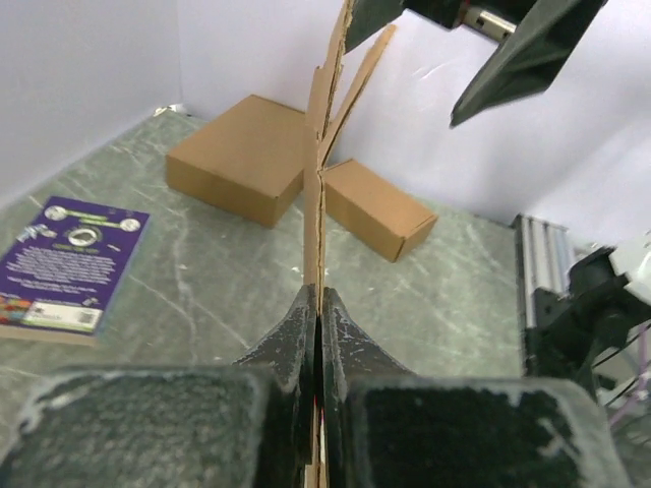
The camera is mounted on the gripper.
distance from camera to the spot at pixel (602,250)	17.9 inches
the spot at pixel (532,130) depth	25.5 inches
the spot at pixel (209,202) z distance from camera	23.9 inches
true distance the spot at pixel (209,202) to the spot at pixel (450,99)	16.7 inches
